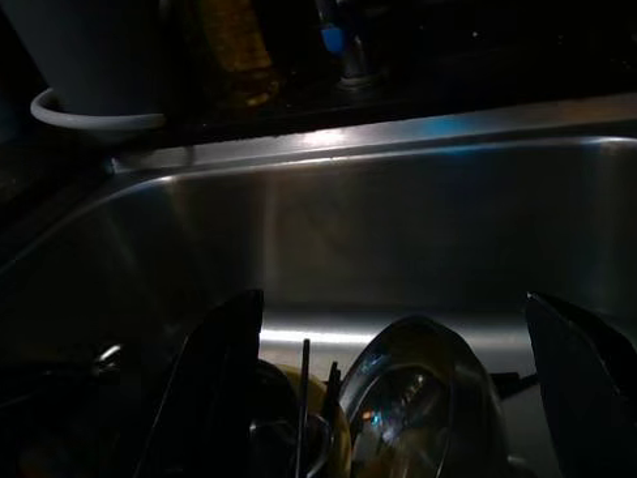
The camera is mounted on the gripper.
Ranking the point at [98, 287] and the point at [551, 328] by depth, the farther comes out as the point at [98, 287].
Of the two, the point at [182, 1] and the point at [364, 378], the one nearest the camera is the point at [364, 378].
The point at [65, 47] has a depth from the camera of 17.2 in.
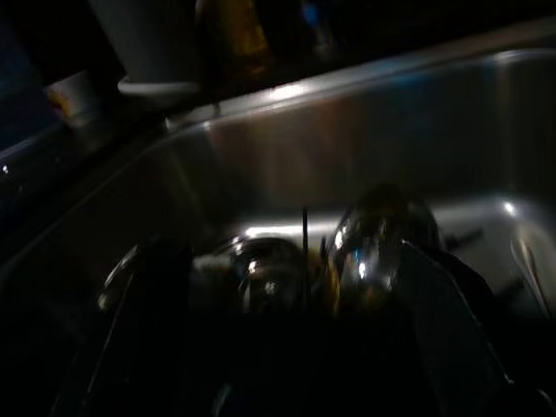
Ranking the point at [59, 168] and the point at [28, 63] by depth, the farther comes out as the point at [28, 63].
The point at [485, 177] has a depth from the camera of 18.0 in.
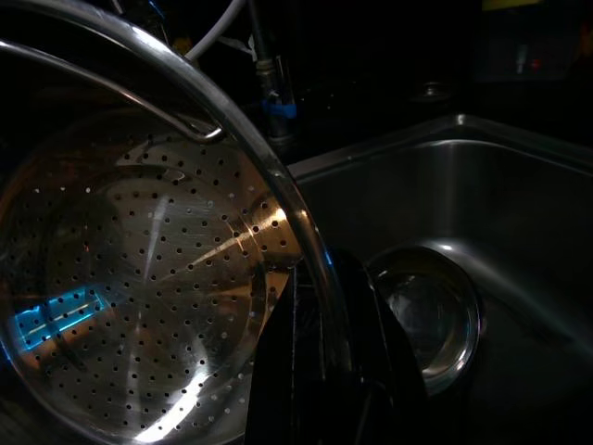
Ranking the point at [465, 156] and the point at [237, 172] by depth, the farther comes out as the point at [465, 156].
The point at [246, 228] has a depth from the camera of 5.3 in.
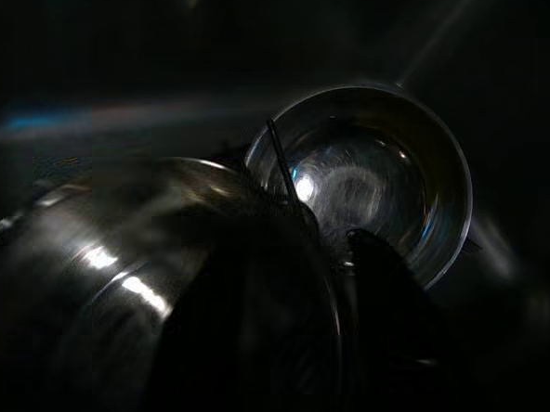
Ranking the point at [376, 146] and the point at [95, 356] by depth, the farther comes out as the point at [376, 146].
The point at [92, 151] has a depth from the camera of 10.9 in.
